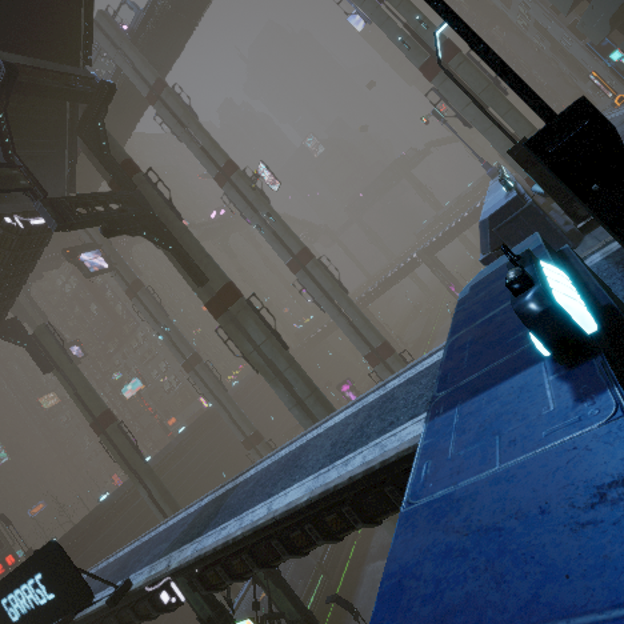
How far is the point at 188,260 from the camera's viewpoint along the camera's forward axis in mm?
22179

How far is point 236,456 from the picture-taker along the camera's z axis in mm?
53149

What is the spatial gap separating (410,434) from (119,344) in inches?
2881

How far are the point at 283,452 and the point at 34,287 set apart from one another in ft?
254

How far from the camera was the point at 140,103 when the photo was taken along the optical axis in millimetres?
38440

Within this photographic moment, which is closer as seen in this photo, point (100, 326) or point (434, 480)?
point (434, 480)

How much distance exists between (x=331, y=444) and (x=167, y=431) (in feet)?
180

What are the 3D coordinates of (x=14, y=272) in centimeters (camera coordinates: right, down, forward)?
(-1749, -230, 2337)

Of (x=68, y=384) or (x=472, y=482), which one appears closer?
(x=472, y=482)

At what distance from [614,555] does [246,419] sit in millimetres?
39605

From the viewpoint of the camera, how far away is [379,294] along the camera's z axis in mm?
67341

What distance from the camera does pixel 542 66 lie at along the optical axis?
57293mm

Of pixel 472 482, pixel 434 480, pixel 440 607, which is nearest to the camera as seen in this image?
pixel 440 607

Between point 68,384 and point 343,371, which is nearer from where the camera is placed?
point 68,384

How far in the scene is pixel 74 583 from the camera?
40.5 feet

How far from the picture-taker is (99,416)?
30108 mm

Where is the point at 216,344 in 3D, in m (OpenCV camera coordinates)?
(-17.84, 5.79, 77.95)

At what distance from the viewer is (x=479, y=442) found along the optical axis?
8.06 feet

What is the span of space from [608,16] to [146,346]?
66506mm

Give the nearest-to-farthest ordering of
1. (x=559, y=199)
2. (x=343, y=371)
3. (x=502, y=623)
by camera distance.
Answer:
1. (x=502, y=623)
2. (x=559, y=199)
3. (x=343, y=371)

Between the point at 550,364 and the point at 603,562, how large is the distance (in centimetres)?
139

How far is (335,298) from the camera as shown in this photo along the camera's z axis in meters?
31.9

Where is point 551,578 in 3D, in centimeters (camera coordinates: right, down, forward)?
(73, 82, 149)
